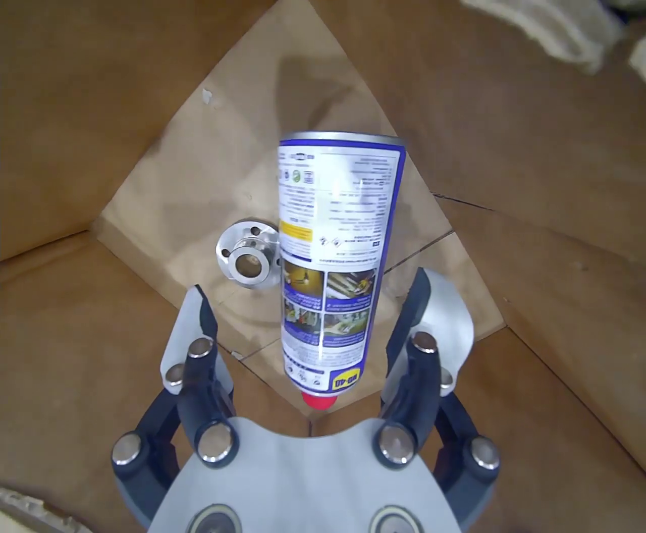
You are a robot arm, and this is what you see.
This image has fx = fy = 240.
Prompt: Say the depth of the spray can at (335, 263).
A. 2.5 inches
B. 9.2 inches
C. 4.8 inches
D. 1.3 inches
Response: C. 4.8 inches

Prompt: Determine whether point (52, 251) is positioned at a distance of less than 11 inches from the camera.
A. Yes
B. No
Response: A. Yes

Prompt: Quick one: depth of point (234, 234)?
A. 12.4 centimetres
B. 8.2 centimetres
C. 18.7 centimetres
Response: C. 18.7 centimetres

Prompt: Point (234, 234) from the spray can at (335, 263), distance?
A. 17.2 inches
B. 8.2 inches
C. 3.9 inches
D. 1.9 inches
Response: C. 3.9 inches

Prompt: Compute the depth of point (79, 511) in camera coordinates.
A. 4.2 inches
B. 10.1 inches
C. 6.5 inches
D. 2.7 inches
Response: A. 4.2 inches

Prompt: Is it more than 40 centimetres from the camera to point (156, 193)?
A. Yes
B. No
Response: B. No

